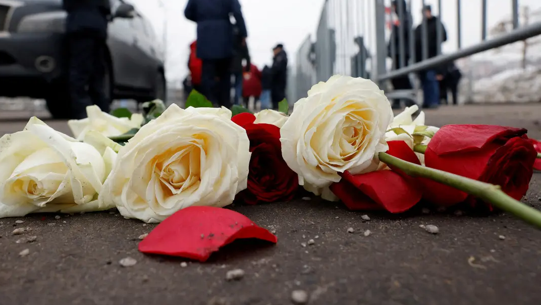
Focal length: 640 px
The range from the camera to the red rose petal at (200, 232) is 30.8 centimetres.
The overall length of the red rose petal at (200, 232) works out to 6.4 centimetres.
